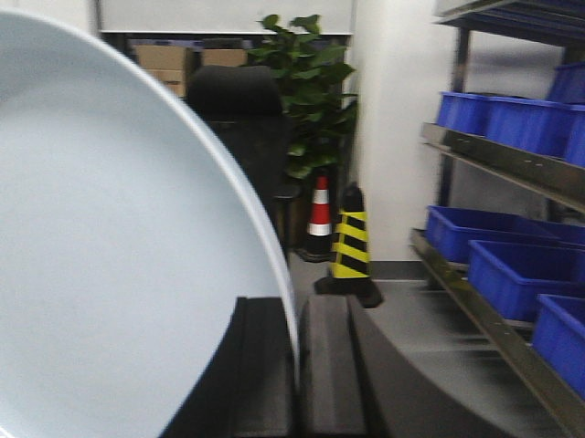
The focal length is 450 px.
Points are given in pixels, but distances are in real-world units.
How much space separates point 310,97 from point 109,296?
239.7cm

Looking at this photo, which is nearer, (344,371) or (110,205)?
(344,371)

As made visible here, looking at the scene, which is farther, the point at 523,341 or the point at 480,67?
the point at 480,67

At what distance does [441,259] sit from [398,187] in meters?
0.511

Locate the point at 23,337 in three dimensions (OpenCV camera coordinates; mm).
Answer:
(-90, 44, 151)

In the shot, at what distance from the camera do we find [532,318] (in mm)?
1511

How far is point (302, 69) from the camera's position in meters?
2.441

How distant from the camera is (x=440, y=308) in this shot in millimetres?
2253

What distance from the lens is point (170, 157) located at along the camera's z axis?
0.132 m

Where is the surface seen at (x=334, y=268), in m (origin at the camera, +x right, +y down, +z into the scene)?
(0.207, 0.331, 2.292)

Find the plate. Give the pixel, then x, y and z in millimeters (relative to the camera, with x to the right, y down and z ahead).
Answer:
(111,247), at (-56, 14, 140)

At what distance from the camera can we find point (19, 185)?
144 millimetres

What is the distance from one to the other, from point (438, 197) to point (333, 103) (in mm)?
823

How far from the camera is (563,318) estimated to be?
4.087 ft

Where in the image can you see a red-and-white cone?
[320, 214]

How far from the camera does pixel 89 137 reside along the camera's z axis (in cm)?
13.8

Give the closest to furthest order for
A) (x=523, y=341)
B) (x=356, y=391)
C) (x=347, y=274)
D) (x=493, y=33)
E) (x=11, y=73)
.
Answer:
1. (x=356, y=391)
2. (x=11, y=73)
3. (x=523, y=341)
4. (x=493, y=33)
5. (x=347, y=274)

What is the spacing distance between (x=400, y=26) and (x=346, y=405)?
2367mm

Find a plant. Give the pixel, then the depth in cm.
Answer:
[306, 91], 245.4 cm

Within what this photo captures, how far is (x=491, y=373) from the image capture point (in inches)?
70.09
